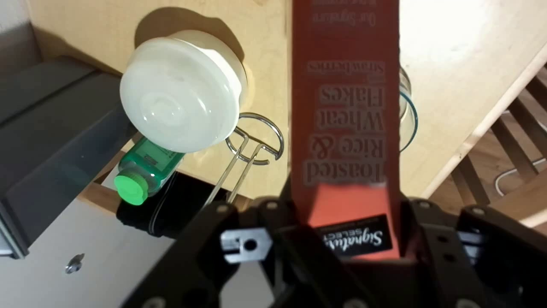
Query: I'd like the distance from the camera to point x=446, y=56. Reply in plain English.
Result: Roughly 18.5 inches from the viewpoint.
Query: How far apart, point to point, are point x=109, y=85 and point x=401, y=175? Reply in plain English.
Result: Somewhere around 24.6 inches.
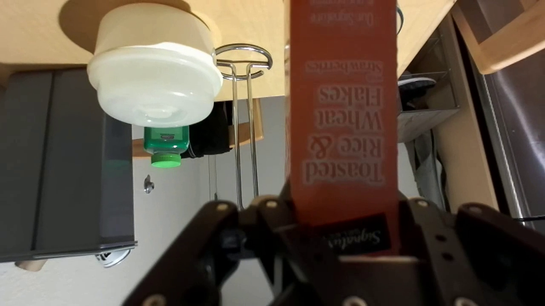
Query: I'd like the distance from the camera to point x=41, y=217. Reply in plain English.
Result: Roughly 21.1 inches from the viewpoint.
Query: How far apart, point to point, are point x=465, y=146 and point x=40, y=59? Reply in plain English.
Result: Somewhere around 68.9 inches.
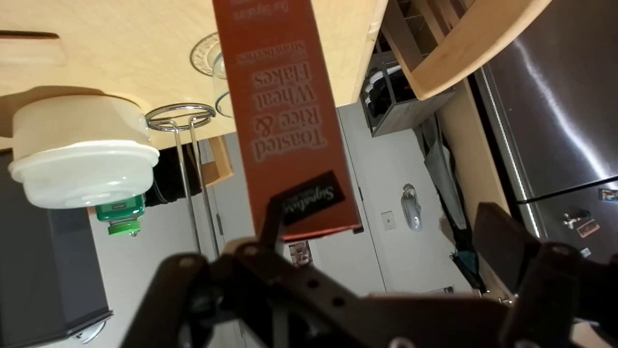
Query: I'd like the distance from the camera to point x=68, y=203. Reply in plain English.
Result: Roughly 22.2 inches from the viewpoint.
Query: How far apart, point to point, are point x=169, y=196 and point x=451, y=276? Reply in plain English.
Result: Somewhere around 70.1 inches.
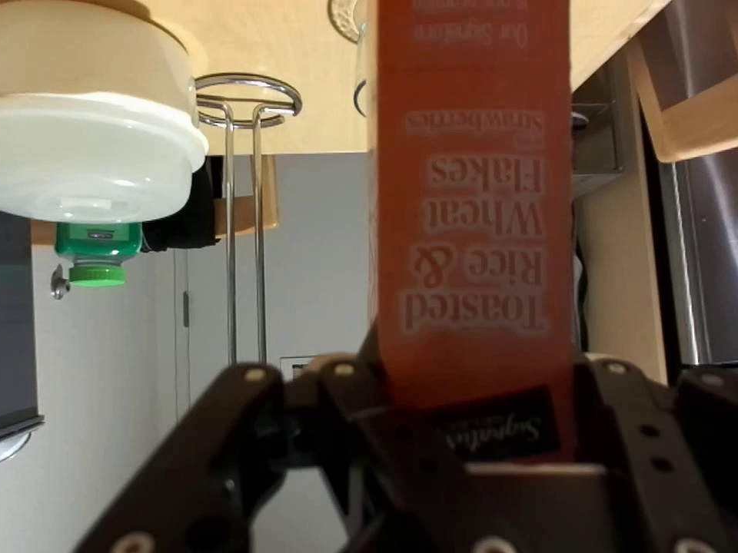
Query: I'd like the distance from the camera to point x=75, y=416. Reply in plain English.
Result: Roughly 55.9 inches from the viewpoint.
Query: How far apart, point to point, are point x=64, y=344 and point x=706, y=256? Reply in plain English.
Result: Somewhere around 66.2 inches.
